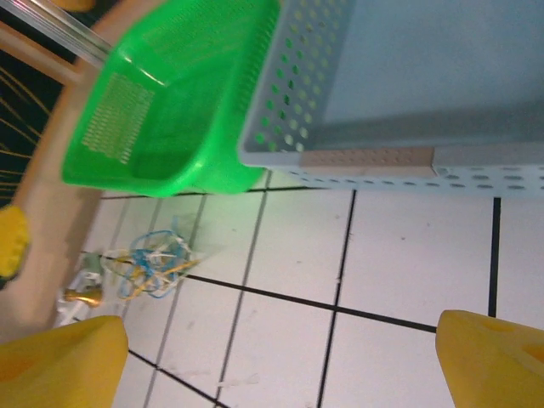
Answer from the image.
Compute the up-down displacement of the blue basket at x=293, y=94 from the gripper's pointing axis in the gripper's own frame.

up by 3.0 cm

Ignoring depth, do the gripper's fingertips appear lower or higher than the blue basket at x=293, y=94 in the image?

lower

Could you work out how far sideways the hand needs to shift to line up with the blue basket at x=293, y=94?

right by 1.6 cm

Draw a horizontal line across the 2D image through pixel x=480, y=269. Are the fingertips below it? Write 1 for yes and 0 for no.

1

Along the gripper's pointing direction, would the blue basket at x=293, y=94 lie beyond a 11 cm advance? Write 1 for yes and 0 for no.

1

